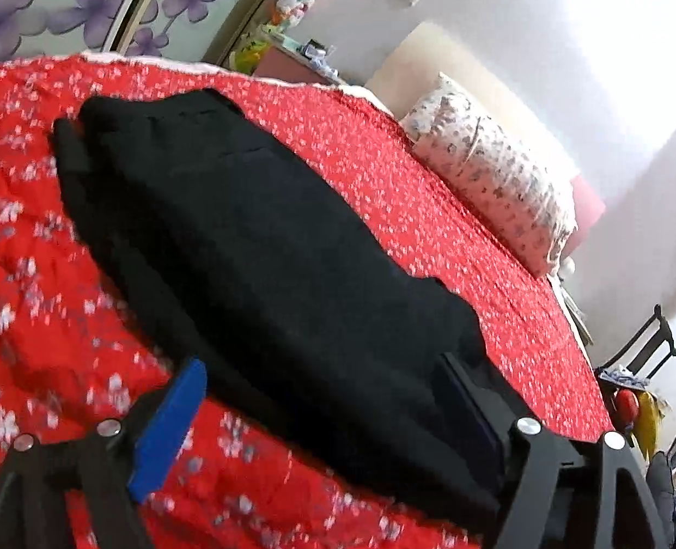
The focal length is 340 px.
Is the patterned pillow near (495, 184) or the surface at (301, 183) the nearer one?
The surface at (301, 183).

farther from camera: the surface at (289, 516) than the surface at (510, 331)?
No.

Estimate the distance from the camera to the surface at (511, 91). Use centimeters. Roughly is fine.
146 cm.

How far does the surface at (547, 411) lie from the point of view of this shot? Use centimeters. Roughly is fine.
41 cm.

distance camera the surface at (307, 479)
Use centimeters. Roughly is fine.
12 cm.

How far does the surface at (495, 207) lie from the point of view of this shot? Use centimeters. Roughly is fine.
105 cm.

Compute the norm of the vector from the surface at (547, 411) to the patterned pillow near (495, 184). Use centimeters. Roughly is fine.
83 cm.

